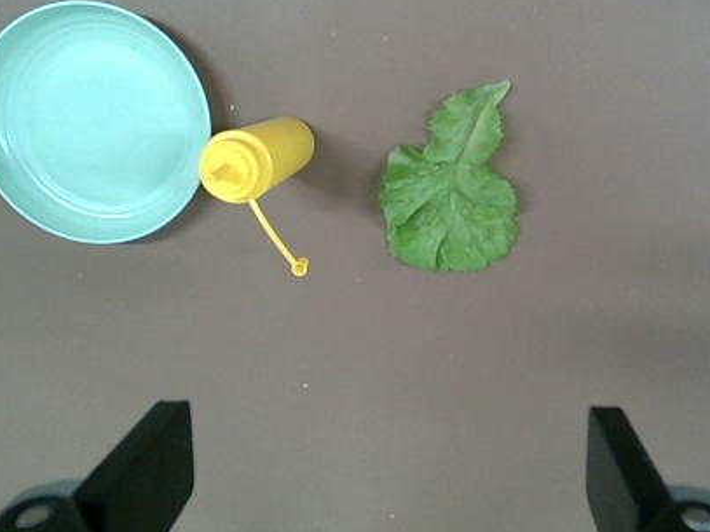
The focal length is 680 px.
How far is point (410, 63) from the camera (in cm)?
55.5
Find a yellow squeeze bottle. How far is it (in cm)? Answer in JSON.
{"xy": [245, 163], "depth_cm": 41.7}
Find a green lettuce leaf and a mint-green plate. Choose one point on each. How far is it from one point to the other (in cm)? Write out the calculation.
Green lettuce leaf: at (449, 208), depth ~ 56.8 cm
Mint-green plate: at (89, 103), depth ~ 56.2 cm
Offset across the image ~ 31.3 cm
Depth offset = 56.8 - 56.2 = 0.6 cm
Distance = sqrt(offset across the image**2 + depth offset**2) = sqrt(31.3**2 + 0.6**2) = 31.3 cm
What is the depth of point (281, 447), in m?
0.62
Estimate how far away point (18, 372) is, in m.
0.61
